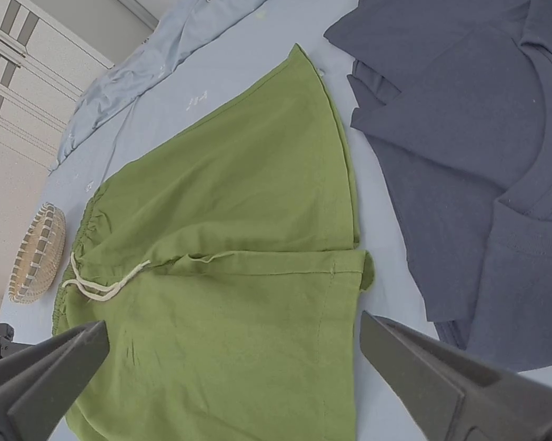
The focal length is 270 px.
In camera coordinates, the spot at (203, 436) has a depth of 20 centimeters.
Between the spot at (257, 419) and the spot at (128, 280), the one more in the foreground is the spot at (257, 419).
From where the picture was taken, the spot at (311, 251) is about 21 centimeters away.
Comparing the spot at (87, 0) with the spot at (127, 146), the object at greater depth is the spot at (87, 0).
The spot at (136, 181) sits 42 centimeters from the camera.
